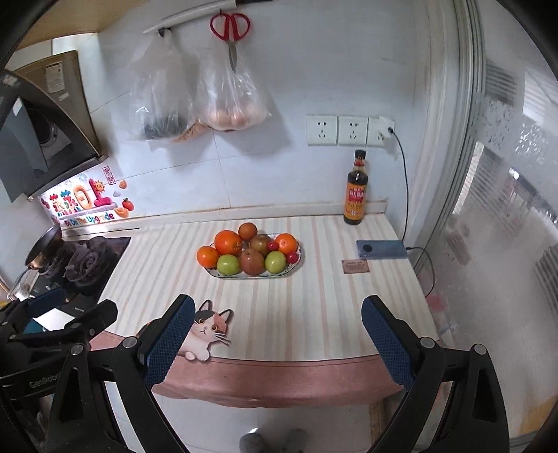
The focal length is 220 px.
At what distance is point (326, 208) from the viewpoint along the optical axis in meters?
0.720

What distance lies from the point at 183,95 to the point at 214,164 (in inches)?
9.76

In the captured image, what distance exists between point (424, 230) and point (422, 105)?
39.1 centimetres

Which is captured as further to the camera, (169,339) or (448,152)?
(448,152)

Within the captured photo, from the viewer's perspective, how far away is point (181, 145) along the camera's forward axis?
57.2cm

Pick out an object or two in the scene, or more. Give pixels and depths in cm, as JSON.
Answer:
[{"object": "sauce bottle", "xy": [355, 192], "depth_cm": 60.4}, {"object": "cat-shaped mat", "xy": [209, 329], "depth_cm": 46.1}, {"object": "oval patterned plate", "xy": [291, 267], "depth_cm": 55.6}]

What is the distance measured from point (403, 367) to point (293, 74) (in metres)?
0.595

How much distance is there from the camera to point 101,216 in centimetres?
75.8

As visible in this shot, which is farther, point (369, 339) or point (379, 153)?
point (379, 153)

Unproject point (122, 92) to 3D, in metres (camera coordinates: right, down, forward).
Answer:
(-0.473, -0.443, 0.416)

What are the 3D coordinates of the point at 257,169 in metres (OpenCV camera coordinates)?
(-0.063, -0.206, 0.640)

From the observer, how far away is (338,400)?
13.78 inches

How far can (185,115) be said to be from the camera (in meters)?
0.452

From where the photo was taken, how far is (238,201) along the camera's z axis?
72.3 cm

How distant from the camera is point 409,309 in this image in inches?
17.51

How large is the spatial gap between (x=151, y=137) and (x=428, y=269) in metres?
0.911

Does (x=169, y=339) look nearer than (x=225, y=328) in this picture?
Yes

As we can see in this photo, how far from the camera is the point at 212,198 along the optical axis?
714 millimetres
